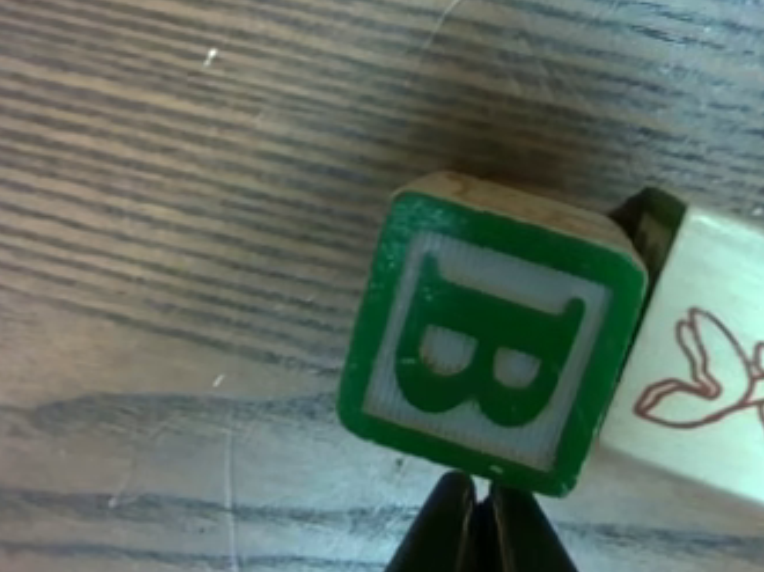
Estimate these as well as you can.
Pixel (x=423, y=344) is 3.1 centimeters above the work surface.
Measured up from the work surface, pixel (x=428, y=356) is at 3.1 centimeters.
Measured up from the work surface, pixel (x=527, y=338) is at 3.1 centimeters.
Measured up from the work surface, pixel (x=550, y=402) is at 3.1 centimeters.
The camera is 11.1 centimeters above the work surface.
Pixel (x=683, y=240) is 3.0 centimeters above the work surface.
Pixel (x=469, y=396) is 3.0 centimeters above the work surface.
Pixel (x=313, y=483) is 0.0 centimeters above the work surface.
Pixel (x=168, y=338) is 0.0 centimeters above the work surface.
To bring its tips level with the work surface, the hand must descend 2.3 centimeters.
